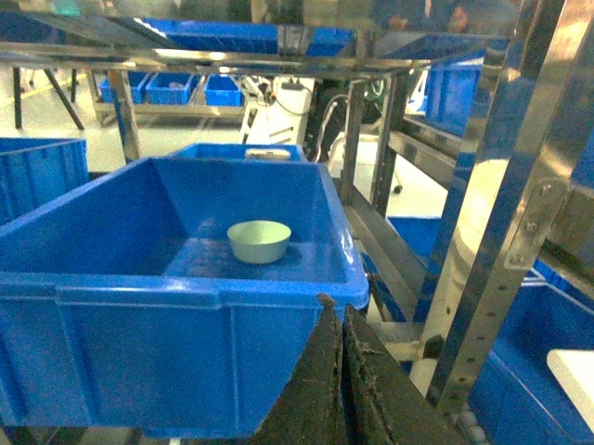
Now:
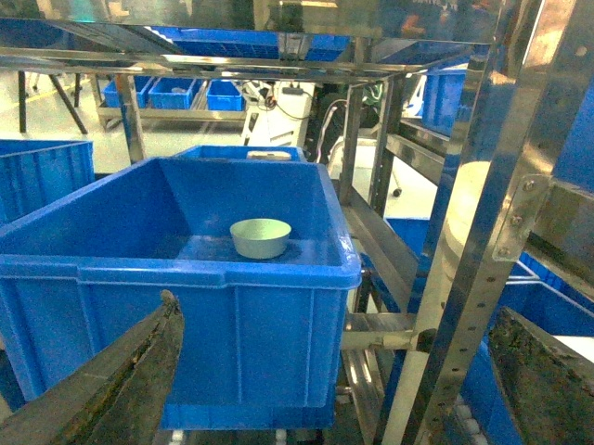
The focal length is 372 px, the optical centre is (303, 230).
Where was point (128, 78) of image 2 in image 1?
[122, 74]
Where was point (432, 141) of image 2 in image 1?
[435, 139]
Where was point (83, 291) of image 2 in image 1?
[64, 313]
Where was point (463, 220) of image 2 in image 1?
[475, 225]
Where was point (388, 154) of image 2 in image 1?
[390, 152]
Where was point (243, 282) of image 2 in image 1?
[240, 302]
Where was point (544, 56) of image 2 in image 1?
[566, 50]
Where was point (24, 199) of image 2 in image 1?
[14, 201]
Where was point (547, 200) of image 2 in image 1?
[564, 206]
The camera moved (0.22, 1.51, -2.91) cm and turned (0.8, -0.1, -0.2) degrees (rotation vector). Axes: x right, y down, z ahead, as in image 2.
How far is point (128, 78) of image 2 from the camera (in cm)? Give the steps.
Match in image 1: (122, 74)
Lens distortion: small
Without the rotation = (122, 74) rotated by (-0.8, 0.1, 0.2) degrees = (124, 80)
Parallax in x = 124 − 128 = -4 px, too small to triangulate
Depth by eye ≈ 100.8 cm
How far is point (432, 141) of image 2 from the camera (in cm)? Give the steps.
Match in image 1: (435, 139)
Lens distortion: small
Without the rotation = (435, 139) rotated by (-0.8, 0.1, 0.2) degrees = (436, 145)
Parallax in x = 436 − 432 = 4 px, too small to triangulate
Depth by eye ≈ 86.8 cm
